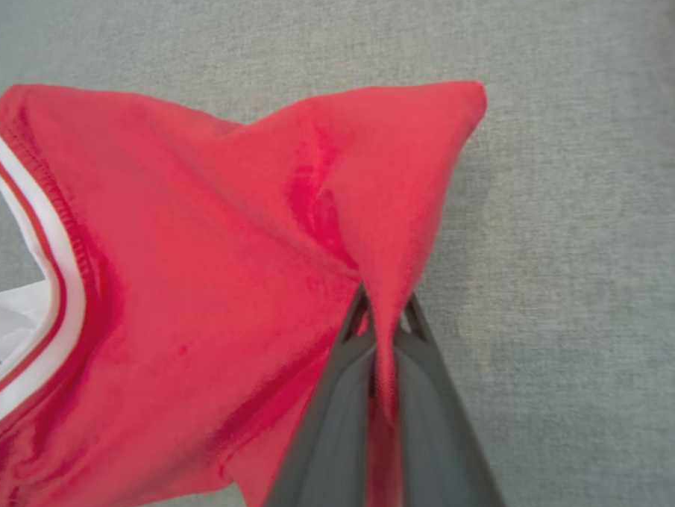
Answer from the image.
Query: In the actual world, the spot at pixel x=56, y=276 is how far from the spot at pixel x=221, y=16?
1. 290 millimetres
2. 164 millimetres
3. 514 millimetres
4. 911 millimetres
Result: 2.
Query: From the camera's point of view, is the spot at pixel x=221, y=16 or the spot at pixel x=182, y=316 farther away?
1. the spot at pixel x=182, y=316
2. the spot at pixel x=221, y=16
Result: 2.
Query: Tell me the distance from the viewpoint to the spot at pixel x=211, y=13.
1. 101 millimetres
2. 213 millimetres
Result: 2.
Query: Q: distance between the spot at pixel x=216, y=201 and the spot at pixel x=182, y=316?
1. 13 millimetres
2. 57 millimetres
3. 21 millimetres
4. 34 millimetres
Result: 2.
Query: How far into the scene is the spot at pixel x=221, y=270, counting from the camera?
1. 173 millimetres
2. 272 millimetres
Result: 1.
